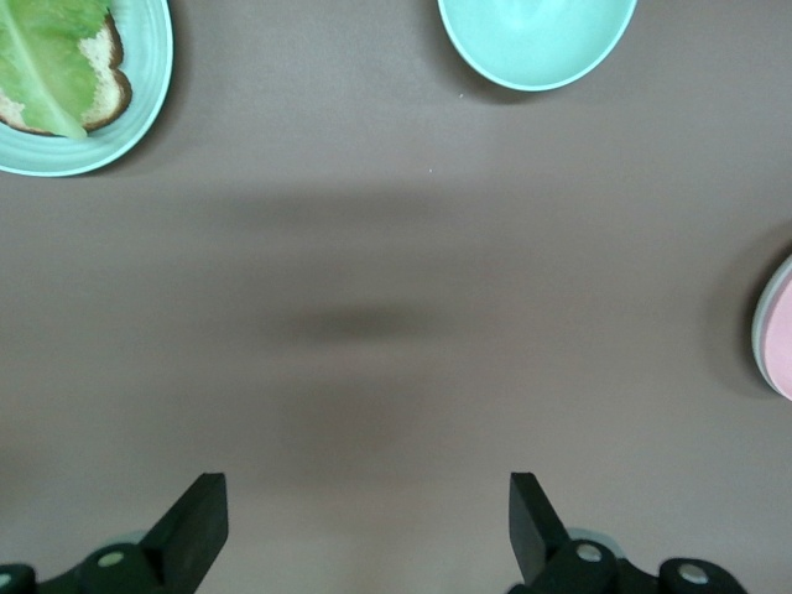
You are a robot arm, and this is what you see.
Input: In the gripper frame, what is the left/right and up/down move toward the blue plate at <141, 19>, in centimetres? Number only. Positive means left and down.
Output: 16.9, -24.3
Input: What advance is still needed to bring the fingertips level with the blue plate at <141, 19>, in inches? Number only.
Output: 7.4
